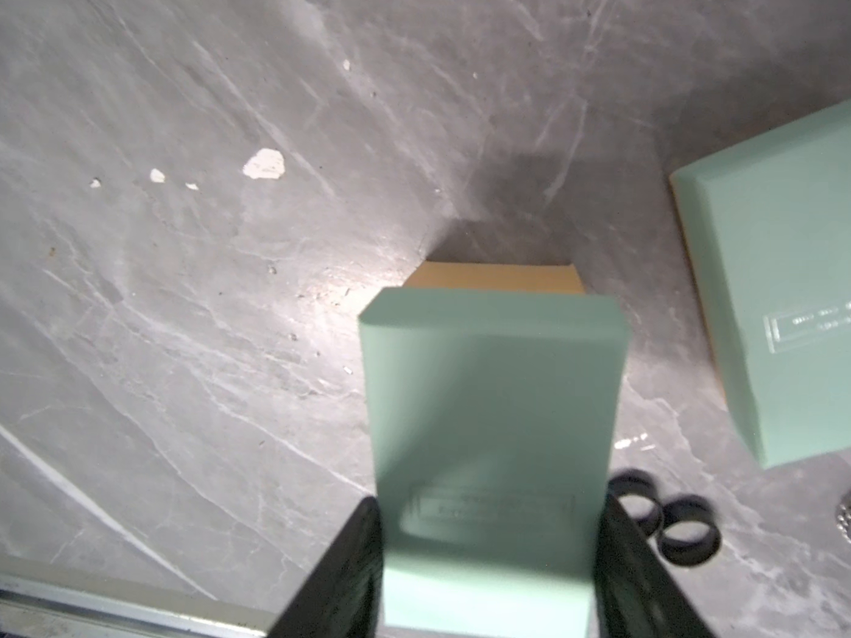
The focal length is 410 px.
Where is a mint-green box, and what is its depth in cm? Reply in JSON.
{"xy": [460, 411], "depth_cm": 7.9}
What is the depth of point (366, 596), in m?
0.086
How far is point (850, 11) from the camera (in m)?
0.102
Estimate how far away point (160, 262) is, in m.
0.140
